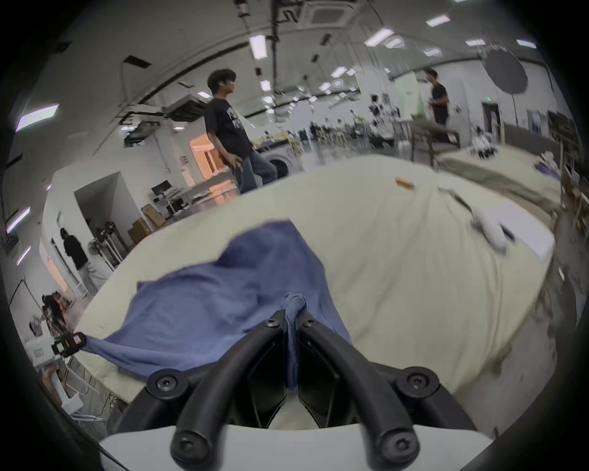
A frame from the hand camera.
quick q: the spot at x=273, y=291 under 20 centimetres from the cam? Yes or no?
no

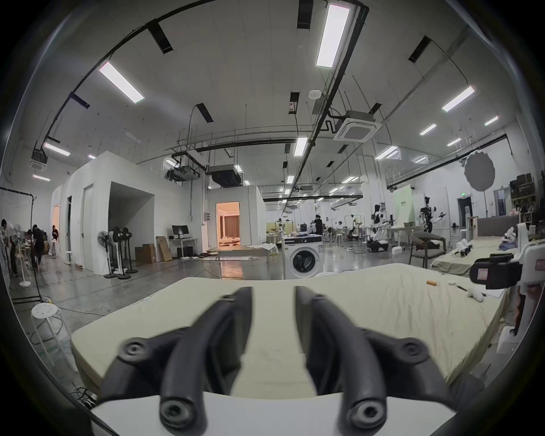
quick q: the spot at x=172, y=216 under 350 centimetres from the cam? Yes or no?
no

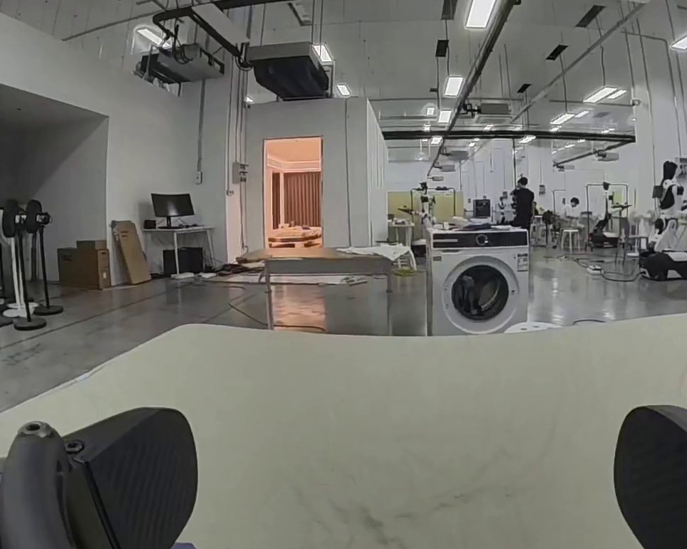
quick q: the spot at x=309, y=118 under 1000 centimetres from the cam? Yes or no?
yes

